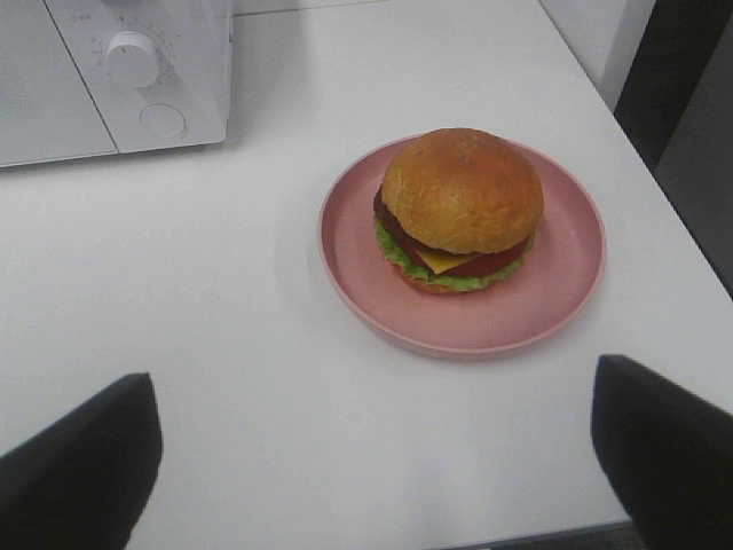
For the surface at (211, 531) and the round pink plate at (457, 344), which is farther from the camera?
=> round pink plate at (457, 344)
